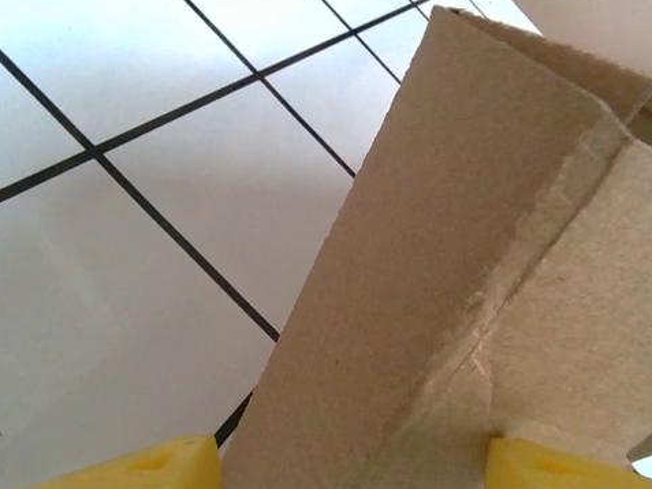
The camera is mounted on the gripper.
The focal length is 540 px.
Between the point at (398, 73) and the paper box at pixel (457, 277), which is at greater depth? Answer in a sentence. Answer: Between the point at (398, 73) and the paper box at pixel (457, 277), the object deeper in the scene is the point at (398, 73).
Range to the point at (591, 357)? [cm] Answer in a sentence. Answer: In this image, the depth of the point at (591, 357) is roughly 8.1 cm.
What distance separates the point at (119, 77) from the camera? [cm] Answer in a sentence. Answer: The distance from the camera to the point at (119, 77) is 21.8 cm.
